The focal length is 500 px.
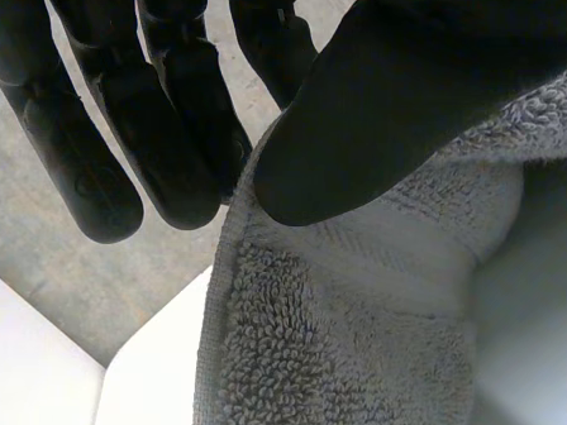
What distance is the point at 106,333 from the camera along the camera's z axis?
66.7 cm

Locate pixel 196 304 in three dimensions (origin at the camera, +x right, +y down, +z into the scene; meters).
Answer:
(-0.107, 0.113, 0.599)

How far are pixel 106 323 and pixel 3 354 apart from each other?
0.578ft

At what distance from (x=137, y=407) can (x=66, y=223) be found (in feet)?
0.883

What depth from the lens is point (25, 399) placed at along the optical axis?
0.471m

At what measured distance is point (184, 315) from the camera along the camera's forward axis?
0.596 meters

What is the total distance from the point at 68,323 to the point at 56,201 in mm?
169

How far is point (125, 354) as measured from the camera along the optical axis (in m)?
0.628

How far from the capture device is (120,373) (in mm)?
585

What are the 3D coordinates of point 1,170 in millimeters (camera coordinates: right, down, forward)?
(-350, -53, 593)

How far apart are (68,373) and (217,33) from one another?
455mm

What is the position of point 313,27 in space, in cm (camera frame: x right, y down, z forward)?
(3.7, -23.7, 65.1)

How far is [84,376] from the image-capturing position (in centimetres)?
59.0

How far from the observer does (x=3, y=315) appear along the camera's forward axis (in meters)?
0.551

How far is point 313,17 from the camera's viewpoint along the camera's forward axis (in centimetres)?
64.9

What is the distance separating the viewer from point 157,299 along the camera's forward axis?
67.3 centimetres
